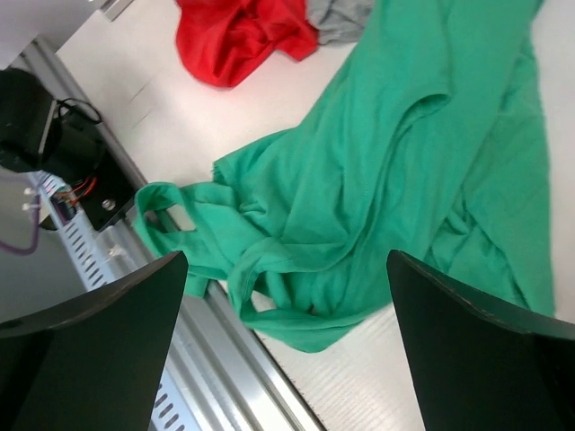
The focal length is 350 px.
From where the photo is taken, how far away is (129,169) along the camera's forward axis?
0.422 metres

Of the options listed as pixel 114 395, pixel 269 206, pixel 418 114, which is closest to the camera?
pixel 114 395

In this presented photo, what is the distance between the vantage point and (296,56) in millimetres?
383

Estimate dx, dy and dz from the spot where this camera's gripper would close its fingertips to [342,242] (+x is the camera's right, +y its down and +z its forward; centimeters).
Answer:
(4.7, 0.2, 14.8)

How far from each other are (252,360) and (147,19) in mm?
487

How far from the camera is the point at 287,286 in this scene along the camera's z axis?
11.85 inches

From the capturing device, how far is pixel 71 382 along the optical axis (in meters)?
0.074

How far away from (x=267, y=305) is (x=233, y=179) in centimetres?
12.8

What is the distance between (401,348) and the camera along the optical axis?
27.8 cm

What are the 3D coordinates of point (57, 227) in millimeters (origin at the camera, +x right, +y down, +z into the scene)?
(-295, 10, 444)

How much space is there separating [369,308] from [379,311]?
0.014 metres

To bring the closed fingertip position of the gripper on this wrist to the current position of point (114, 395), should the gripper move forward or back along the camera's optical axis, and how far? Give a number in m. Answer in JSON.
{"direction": "back", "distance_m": 0.057}

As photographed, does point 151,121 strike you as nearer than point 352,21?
No

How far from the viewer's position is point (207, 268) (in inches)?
13.00

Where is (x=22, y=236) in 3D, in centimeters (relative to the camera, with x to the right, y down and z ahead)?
(-35.3, 2.2, 46.2)

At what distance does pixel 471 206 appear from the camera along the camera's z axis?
27.7cm

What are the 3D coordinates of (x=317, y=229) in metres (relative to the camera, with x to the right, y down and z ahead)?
(0.025, 0.008, 0.300)

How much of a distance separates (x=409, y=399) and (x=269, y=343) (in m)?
0.122

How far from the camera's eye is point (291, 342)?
0.941ft

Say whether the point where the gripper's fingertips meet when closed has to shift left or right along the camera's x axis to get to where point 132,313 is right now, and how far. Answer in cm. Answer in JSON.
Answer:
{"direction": "left", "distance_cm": 4.4}

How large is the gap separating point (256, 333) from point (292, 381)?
0.052 meters

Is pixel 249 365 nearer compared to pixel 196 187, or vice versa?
pixel 249 365

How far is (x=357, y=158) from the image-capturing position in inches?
11.53

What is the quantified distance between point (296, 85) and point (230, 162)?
115 millimetres

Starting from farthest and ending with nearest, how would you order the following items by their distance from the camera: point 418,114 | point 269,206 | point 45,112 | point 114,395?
point 45,112 → point 269,206 → point 418,114 → point 114,395

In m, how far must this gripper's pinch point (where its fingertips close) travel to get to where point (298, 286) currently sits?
0.159

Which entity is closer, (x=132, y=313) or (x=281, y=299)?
(x=132, y=313)
